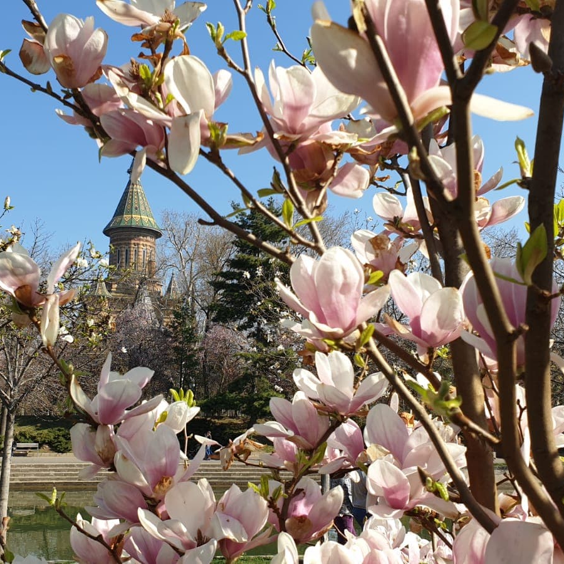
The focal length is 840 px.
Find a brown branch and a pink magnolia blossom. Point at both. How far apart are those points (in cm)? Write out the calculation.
Brown branch: at (435, 440), depth ≈ 88.2 cm
Pink magnolia blossom: at (509, 304), depth ≈ 83.8 cm
Difference in the image plane ≈ 15.8 cm
Depth difference = 88.2 − 83.8 = 4.4 cm
Total distance = √(difference in the image plane² + depth difference²) = √(15.8² + 4.4²) = 16.4 cm
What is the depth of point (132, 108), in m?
0.95
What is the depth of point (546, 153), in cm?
81.6
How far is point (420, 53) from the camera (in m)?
0.78
